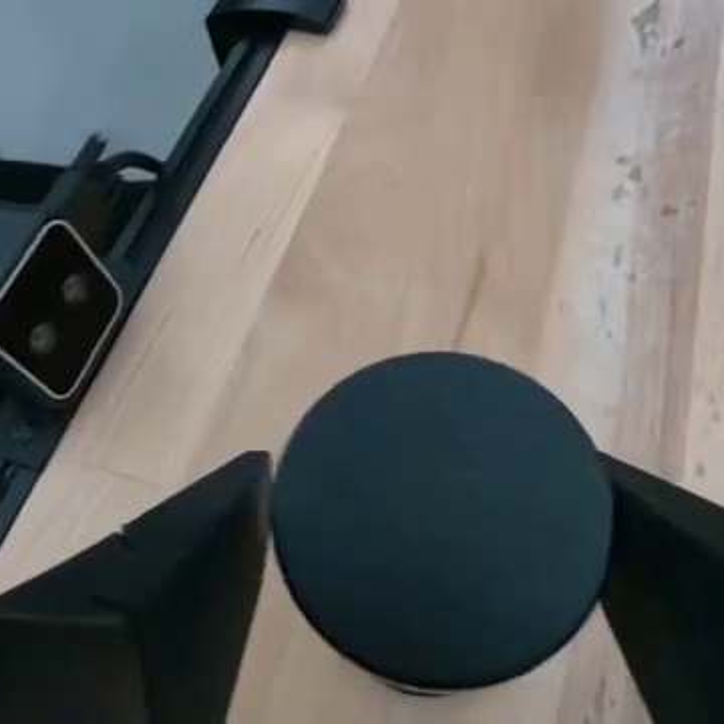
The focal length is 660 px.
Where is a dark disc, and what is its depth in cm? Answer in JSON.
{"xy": [441, 509], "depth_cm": 8.2}
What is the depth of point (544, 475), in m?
0.08
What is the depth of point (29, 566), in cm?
18.4
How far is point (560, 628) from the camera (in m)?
0.08
